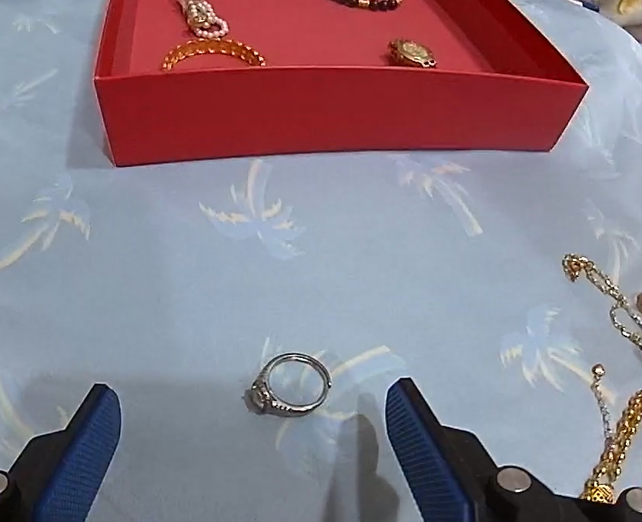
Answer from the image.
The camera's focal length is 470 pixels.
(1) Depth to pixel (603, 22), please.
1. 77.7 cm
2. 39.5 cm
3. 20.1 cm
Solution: 2. 39.5 cm
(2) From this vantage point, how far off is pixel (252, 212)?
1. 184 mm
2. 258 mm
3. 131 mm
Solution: 1. 184 mm
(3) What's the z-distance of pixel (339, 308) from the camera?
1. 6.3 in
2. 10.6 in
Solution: 1. 6.3 in
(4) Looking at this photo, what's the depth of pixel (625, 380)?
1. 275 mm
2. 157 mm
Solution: 2. 157 mm
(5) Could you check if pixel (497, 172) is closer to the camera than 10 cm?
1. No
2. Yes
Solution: 1. No
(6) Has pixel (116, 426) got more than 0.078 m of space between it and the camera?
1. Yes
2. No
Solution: 1. Yes
